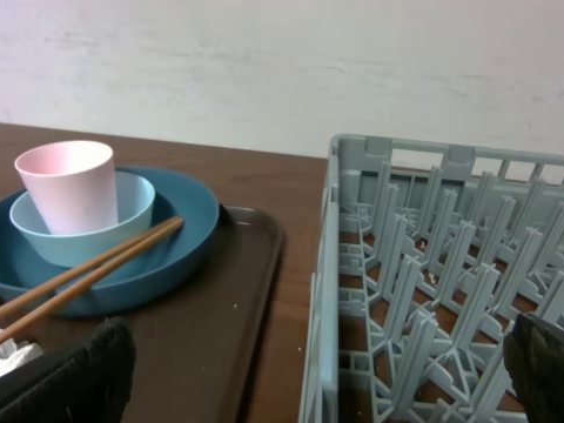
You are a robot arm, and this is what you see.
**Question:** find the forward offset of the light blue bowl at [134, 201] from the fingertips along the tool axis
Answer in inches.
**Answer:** 11.0 in

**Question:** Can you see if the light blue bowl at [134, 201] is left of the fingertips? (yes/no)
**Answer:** yes

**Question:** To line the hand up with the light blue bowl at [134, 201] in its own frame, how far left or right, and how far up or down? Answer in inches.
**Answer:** left: 7.2 in and down: 3.2 in

